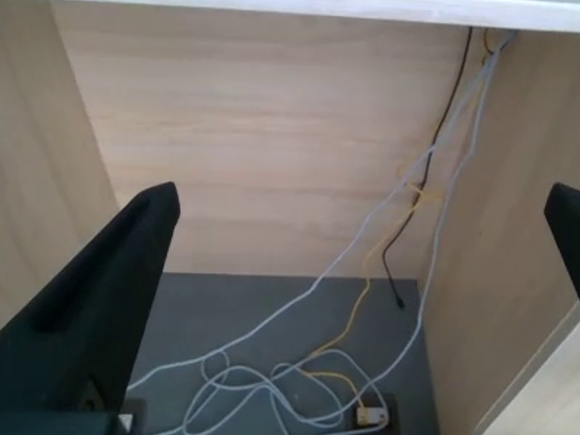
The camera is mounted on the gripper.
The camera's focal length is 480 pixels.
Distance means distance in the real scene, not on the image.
the spot at (x=425, y=317) to the spot at (x=381, y=50) dist - 26.7 inches
the spot at (x=274, y=397) to the spot at (x=224, y=250) dist - 14.7 inches
the spot at (x=178, y=397) to the spot at (x=57, y=41) dist - 29.7 inches
farther of the spot at (x=57, y=41) and the spot at (x=224, y=250) - The spot at (x=224, y=250)
closest to lens, the spot at (x=178, y=397) or the spot at (x=285, y=69) - The spot at (x=285, y=69)
depth at the spot at (x=425, y=317) - 47.8 inches
the spot at (x=274, y=397) depth from viewpoint - 44.1 inches
the spot at (x=381, y=50) distance to camera - 33.4 inches
